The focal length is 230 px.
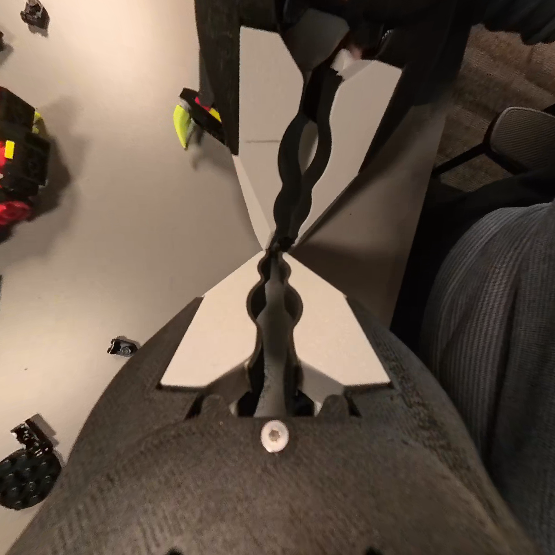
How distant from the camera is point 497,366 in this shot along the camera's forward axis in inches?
6.75

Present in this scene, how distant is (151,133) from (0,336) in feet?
0.480

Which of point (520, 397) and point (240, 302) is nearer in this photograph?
point (240, 302)

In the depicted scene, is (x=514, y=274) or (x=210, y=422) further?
(x=514, y=274)

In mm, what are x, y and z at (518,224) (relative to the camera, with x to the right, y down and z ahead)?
(218, -48, 211)

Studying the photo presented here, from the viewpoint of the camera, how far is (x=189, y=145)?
15.0cm

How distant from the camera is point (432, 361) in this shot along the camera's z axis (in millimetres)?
218

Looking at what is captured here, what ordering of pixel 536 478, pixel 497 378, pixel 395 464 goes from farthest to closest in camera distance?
pixel 497 378
pixel 536 478
pixel 395 464

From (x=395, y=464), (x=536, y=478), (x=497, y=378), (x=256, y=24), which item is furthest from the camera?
(x=497, y=378)

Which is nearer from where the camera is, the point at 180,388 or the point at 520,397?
the point at 180,388

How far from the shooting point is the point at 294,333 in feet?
0.262

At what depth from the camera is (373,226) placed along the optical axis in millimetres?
175

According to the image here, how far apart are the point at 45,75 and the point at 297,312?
0.649 ft

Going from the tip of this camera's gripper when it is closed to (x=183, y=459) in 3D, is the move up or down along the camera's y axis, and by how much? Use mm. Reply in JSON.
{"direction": "down", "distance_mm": 52}

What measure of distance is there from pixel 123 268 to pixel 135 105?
101 mm

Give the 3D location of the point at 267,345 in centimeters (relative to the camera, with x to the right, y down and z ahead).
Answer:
(-0.7, 4.7, 16.0)

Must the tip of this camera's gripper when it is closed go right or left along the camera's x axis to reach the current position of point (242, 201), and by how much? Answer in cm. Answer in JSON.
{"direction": "left", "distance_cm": 2.4}

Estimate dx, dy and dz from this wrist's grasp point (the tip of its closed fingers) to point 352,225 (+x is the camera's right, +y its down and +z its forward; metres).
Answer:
(0.055, -0.023, 0.020)

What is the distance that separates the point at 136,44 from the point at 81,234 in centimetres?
12.2

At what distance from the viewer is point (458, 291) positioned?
220mm

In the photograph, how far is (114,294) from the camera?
14.2cm

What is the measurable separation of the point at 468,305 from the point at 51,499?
268mm

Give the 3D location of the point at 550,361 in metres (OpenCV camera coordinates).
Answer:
(0.155, 0.048, 0.133)

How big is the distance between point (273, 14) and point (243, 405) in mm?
191

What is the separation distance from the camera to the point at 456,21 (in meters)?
0.184

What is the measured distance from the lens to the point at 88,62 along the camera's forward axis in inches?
5.49

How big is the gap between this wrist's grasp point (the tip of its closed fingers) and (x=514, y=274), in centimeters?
19.1
